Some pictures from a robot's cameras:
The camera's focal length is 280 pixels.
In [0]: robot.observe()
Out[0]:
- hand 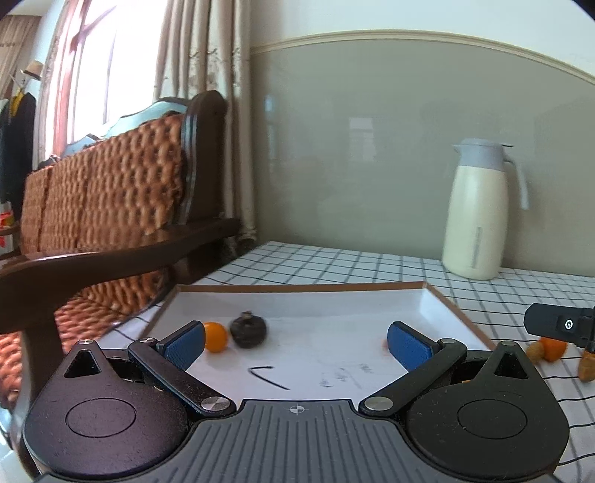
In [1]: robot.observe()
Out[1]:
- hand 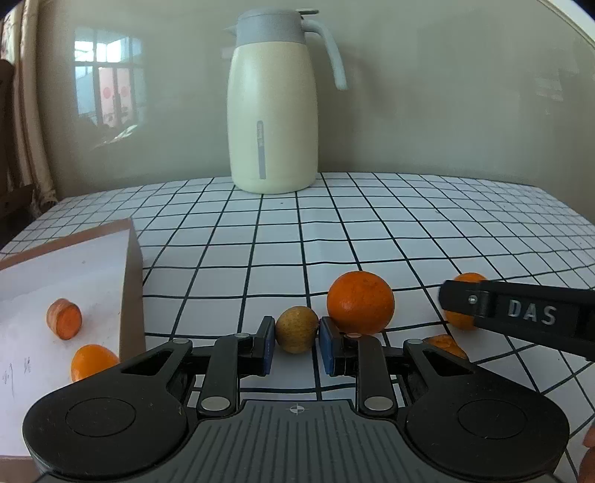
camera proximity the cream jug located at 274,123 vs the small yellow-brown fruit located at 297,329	the small yellow-brown fruit
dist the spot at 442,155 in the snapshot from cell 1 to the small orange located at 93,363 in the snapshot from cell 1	61.0 cm
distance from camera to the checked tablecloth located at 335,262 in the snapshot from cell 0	57.2 cm
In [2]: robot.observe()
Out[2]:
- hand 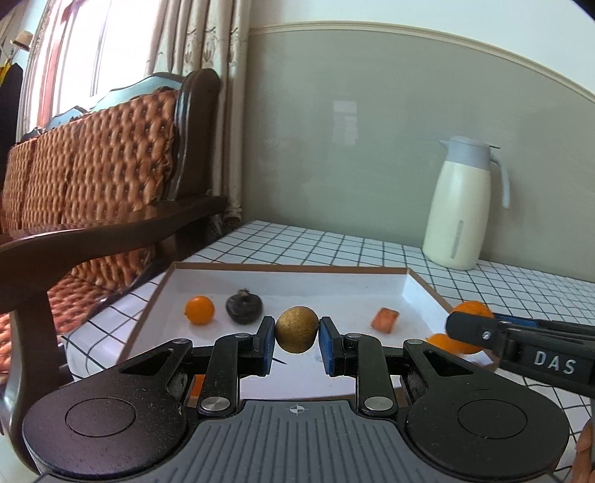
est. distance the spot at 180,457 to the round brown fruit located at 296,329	9.5 cm
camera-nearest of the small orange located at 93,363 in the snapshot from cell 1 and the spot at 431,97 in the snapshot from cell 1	the small orange located at 93,363 in the snapshot from cell 1
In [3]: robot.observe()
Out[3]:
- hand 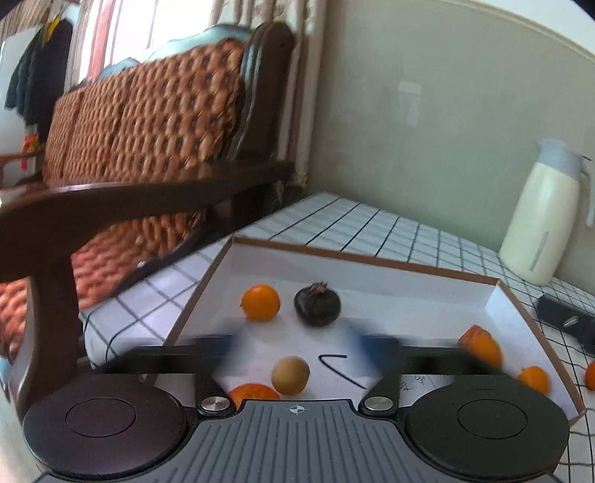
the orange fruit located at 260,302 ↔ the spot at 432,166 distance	50.2 cm
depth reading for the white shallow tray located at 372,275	29.3 cm
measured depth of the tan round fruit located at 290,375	16.7 cm
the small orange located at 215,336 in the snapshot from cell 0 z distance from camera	26.9 cm
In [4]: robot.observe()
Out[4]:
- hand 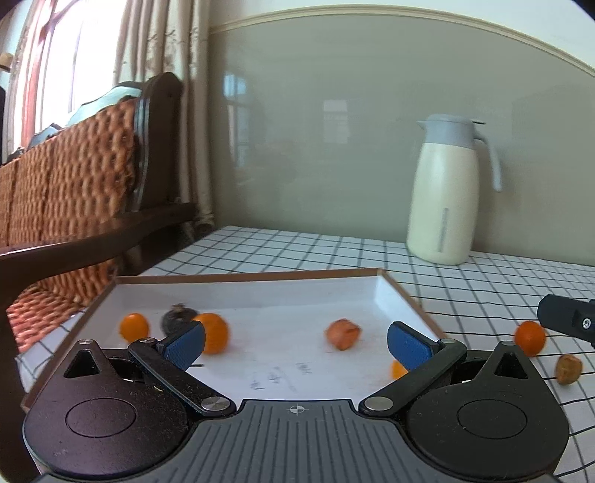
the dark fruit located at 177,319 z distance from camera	25.3 cm
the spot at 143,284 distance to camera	29.6 cm
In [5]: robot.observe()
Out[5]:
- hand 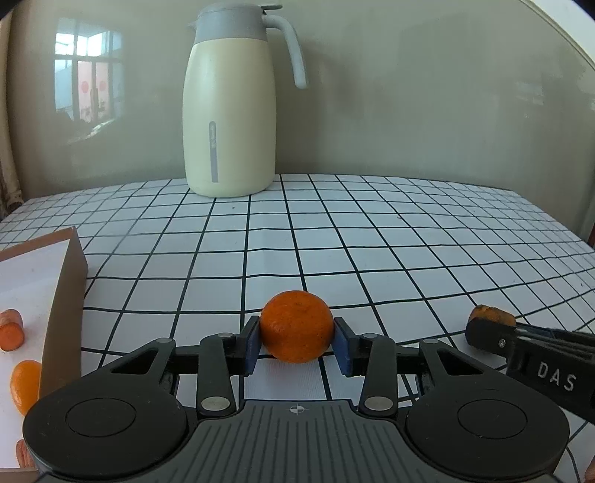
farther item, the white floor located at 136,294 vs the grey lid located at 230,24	the grey lid
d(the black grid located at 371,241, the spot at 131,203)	32.9 cm
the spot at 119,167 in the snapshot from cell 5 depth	43.2 cm
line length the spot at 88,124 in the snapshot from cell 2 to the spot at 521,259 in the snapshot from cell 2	136.0 cm
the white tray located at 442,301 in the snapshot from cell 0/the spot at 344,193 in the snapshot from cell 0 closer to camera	the white tray located at 442,301 in the snapshot from cell 0
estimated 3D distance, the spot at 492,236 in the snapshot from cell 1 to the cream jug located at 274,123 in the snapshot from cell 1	31.1 cm
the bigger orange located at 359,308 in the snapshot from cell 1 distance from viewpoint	15.1 cm
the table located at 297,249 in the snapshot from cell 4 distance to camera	53.1 cm
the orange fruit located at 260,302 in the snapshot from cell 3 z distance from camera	23.4 cm
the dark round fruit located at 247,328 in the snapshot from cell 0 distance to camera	28.5 cm
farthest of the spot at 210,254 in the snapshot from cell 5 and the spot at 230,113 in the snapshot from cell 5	the spot at 230,113 in the snapshot from cell 5
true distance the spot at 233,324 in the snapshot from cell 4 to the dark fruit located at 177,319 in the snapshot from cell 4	6.5 cm
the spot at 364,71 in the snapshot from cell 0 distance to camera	55.4 cm
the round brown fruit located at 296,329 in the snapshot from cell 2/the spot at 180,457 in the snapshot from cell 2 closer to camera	the spot at 180,457 in the snapshot from cell 2
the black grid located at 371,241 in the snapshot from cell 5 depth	28.1 cm
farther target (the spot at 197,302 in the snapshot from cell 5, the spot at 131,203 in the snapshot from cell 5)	the spot at 131,203 in the snapshot from cell 5
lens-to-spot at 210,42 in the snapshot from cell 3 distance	52.0 cm
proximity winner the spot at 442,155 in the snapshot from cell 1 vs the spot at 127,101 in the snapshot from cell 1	the spot at 127,101 in the snapshot from cell 1
